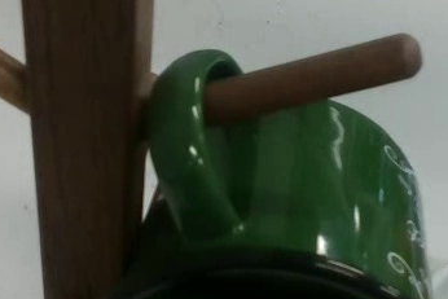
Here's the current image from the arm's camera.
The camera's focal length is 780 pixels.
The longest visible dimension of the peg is 46mm.
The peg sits 159mm from the camera.
